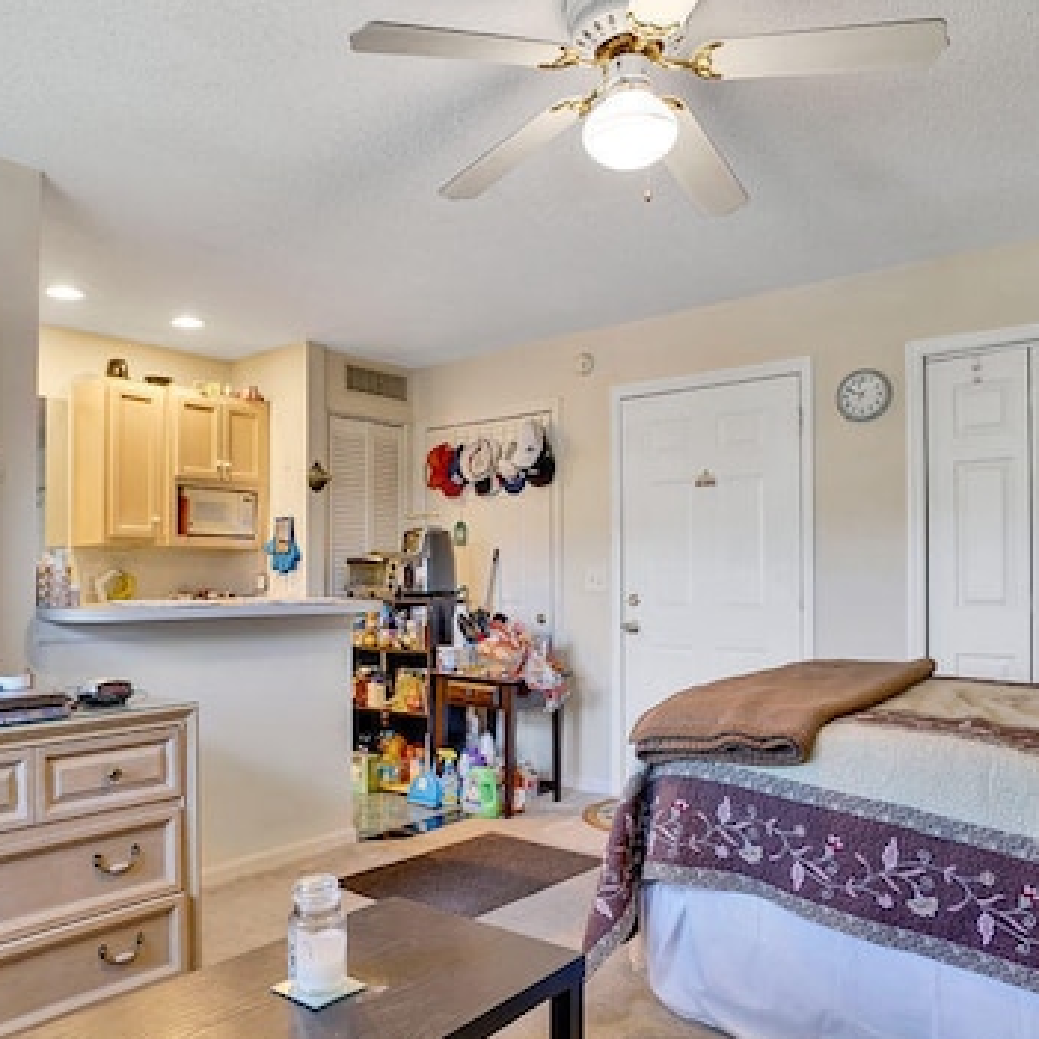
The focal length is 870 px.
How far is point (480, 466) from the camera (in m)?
4.982
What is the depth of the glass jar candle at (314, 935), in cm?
138.3
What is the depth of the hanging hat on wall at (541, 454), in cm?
471.5
